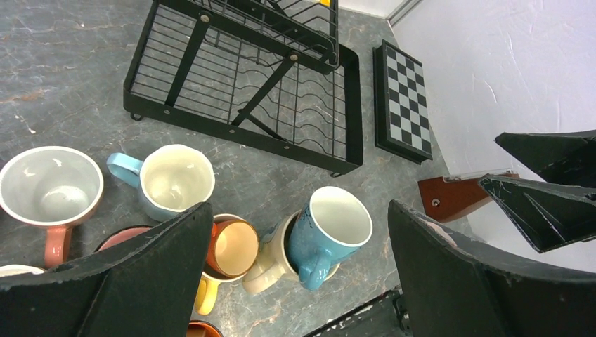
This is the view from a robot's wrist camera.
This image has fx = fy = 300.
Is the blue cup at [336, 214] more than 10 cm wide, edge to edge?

Nope

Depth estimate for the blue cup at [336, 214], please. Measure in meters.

About 0.383 m.

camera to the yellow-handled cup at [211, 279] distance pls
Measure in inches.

Roughly 13.5 in from the viewpoint.

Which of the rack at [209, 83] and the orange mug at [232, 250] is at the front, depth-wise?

It looks like the orange mug is nearer.

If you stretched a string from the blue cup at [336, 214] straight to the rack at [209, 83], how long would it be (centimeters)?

Approximately 31.9 cm.

